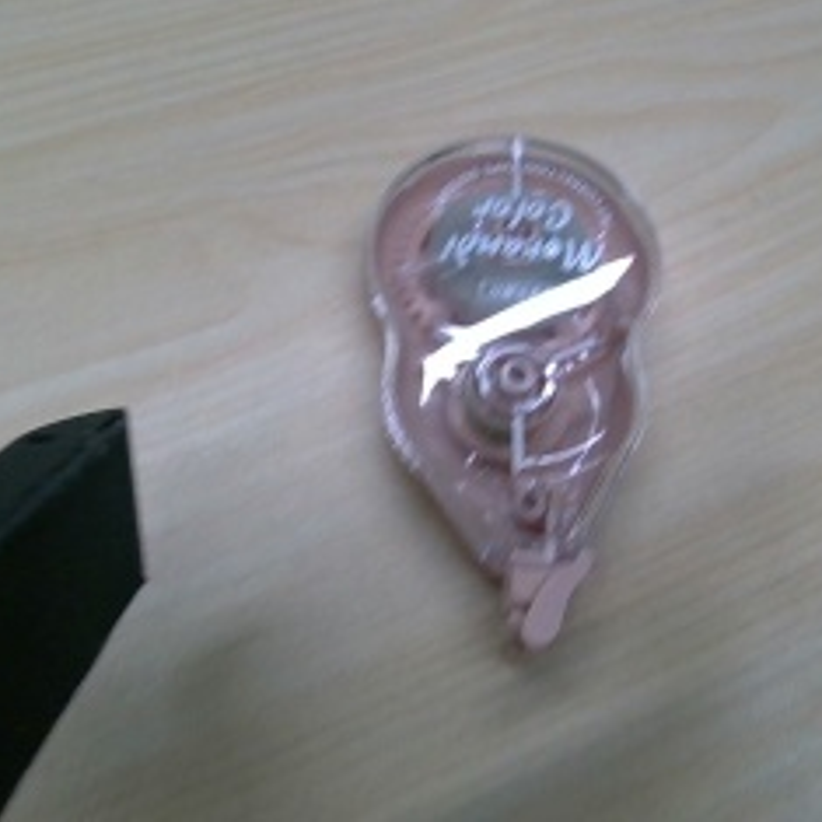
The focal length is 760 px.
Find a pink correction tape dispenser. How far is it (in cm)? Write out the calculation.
Location: (515, 246)
Edges: (386, 379), (636, 404)
Apparent size = sqrt((636 - 386)^2 + (404 - 379)^2) = 251 px
Actual size ≈ 4.1 cm
Distance = focal length * actual size / apparent size = 760 * 4.1 / 251 = 12.4 cm
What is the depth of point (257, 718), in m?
0.11
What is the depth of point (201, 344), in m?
0.14
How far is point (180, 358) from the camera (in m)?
0.14
